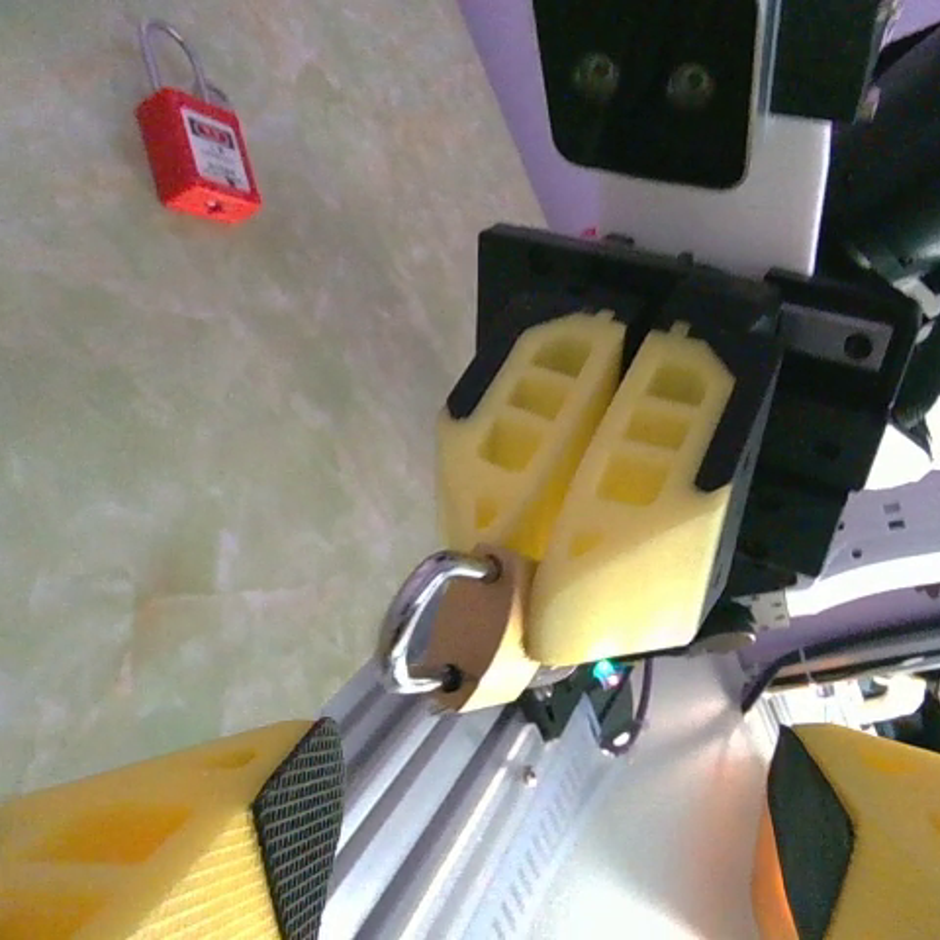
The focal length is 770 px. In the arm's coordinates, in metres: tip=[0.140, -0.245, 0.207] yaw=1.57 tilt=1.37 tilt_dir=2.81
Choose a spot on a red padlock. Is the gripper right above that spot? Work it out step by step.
Red padlock: pixel (192, 138)
Going straight down, the gripper lands: left of the image
Offset right in the image ≈ -0.024 m (as if seen from straight overhead; perspective puts the point's pixel right of the landing spot)
Offset up in the image ≈ 0.265 m
Image right, in the arm's axes = (cos(yaw), sin(yaw)) = (cos(1.57), sin(1.57)) = (0.001, 1.000)
Image up, in the arm's axes = (-sin(yaw), cos(yaw)) = (-1.000, 0.001)
Move = offset right × image right + offset up × image up = -0.024 × (0.001, 1.000) + 0.265 × (-1.000, 0.001) = (-0.265, -0.024) m
New position = tip + move = (0.140, -0.245) + (-0.265, -0.024) = (-0.125, -0.269) m
Length of the move = √((-0.265)² + (-0.024)²) = 0.266 m
Lined up (within 0.02 m)? 0.266 ≥ 0.02, so no
